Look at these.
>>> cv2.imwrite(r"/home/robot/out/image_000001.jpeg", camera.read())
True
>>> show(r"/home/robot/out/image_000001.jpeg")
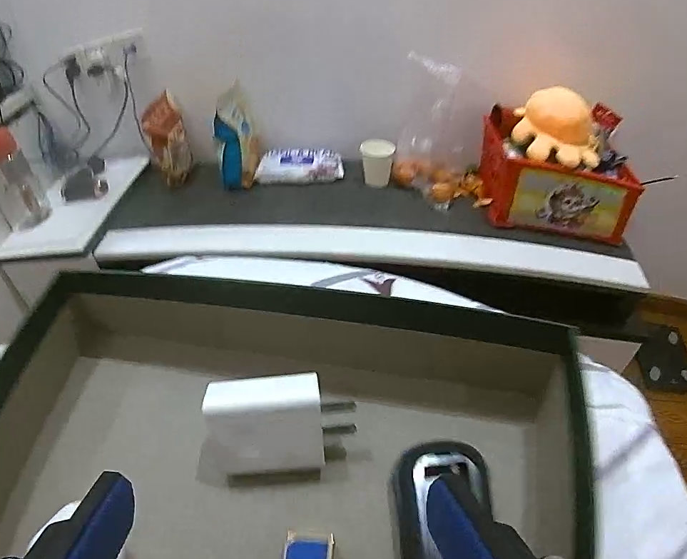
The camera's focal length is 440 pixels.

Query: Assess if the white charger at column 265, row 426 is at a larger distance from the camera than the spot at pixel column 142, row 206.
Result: no
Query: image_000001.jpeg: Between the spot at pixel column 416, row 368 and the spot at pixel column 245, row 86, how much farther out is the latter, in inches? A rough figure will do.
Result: 29
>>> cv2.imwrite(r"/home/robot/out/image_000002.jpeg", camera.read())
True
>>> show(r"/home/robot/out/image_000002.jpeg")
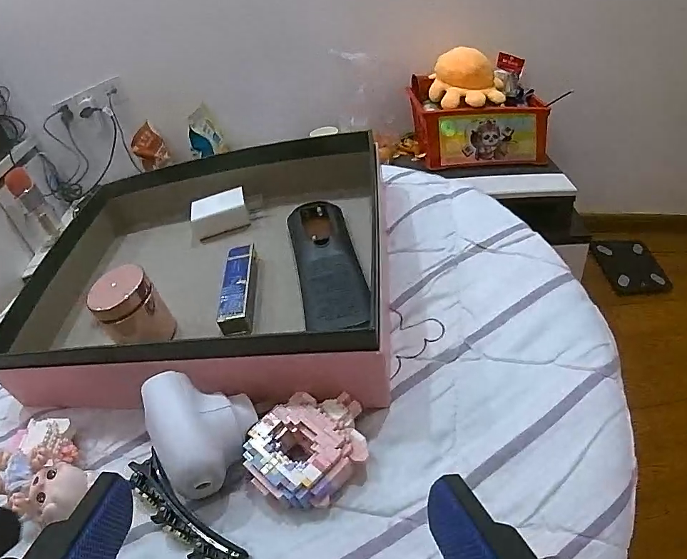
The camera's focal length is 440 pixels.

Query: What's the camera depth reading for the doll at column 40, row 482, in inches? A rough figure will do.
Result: 7
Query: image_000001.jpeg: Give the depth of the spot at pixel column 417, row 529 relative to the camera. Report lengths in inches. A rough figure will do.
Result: 6
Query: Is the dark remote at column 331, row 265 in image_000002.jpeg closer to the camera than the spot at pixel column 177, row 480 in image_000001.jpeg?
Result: no
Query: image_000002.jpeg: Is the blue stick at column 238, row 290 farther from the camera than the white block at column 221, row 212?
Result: no
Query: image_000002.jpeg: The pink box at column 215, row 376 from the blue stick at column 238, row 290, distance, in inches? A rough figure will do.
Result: 3
